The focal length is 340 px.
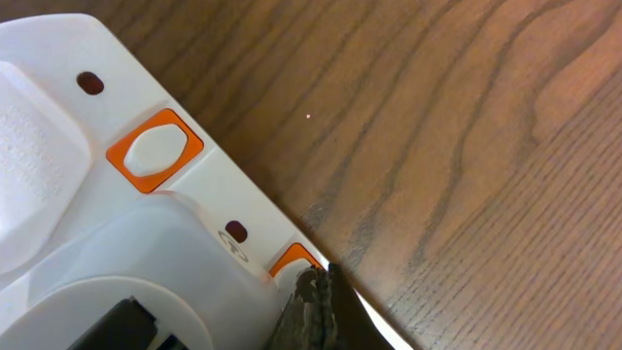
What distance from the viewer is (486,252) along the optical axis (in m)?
0.138

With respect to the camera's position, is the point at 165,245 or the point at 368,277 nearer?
the point at 165,245

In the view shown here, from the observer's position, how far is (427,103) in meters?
0.131

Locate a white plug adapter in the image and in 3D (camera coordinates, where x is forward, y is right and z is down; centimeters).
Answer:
(134,289), at (5.6, -3.0, 2.0)

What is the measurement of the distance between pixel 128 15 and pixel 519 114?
0.505ft

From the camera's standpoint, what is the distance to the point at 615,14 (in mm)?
149

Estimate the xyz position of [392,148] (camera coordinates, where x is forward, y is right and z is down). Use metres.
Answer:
(0.129, 0.031, -0.010)

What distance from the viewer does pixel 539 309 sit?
0.144 metres

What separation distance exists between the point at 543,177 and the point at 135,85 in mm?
159

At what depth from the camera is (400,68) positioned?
12.9 centimetres

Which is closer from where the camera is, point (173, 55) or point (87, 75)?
point (87, 75)

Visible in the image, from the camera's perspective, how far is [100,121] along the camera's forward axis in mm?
85

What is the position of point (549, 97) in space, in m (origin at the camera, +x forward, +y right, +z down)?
(0.143, 0.102, -0.033)

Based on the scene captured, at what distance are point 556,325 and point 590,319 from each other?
1.8cm

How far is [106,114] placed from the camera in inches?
3.40

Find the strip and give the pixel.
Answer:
[41, 125]

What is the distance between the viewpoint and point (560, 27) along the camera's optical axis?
14.4cm

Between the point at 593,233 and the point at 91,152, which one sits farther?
the point at 593,233

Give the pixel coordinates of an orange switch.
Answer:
(290, 257)

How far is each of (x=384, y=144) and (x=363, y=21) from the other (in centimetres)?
4.7
